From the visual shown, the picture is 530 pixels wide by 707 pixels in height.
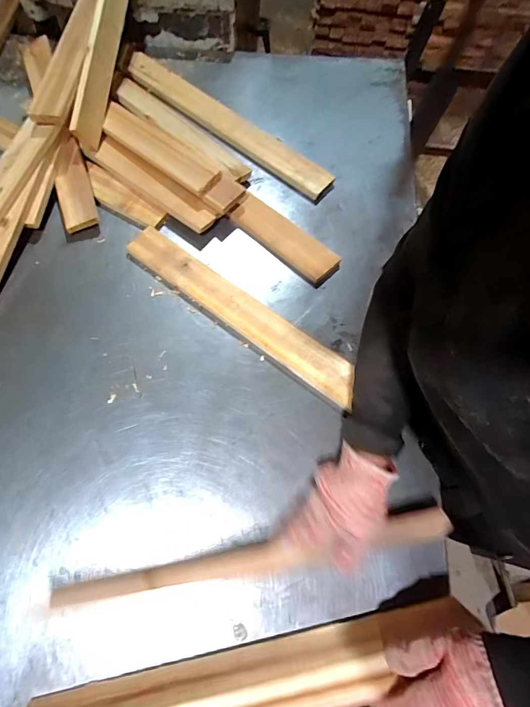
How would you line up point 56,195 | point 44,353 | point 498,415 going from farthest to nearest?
point 56,195 → point 44,353 → point 498,415

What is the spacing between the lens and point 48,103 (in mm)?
619

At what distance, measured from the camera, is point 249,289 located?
59.0cm

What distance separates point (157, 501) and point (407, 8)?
6.704 ft

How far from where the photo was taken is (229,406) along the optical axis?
0.525 metres

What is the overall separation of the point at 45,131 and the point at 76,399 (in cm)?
46.5

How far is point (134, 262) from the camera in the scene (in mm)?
584

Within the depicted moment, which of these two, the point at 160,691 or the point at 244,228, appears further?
the point at 244,228

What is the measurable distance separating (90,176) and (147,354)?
369 millimetres

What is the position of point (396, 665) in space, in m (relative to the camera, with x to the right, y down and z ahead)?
(0.123, 0.300, 0.378)

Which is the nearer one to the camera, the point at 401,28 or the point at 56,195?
the point at 56,195

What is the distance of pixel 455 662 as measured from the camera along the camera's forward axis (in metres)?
0.355

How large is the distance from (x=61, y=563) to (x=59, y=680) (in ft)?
0.387

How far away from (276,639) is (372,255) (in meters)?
0.558

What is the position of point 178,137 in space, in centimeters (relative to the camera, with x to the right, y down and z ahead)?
(-16.6, -40.9, 63.8)

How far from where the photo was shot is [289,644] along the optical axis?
1.390 feet

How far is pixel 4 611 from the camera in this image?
0.417 metres

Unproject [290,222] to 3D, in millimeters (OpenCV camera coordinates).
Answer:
(41, -236, 631)

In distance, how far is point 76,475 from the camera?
0.472 m

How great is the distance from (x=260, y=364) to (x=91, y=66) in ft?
2.080

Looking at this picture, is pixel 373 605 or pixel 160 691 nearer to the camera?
pixel 160 691

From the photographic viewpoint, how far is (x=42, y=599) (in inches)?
16.56

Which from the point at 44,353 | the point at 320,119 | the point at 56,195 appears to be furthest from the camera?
the point at 320,119
